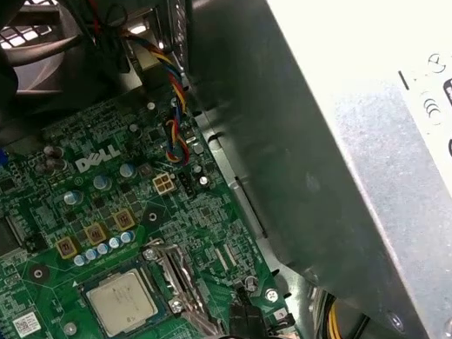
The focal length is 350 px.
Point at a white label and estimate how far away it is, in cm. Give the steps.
Position in the image: (26, 325)
Edges: (16, 330), (36, 320)
Size in the image = √((36 − 16)² + (330 − 320)²) = 22 px
True size ≈ 1.3 cm
Depth = focal length × true size ÷ size in the image = 350 × 1.3 ÷ 22 = 20.7 cm
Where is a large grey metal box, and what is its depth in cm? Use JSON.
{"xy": [378, 202], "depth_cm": 7.5}
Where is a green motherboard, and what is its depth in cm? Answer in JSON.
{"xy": [69, 239], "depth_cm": 19.7}
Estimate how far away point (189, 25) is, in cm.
15.0
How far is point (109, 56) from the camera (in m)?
0.118
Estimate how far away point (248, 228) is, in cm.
21.6
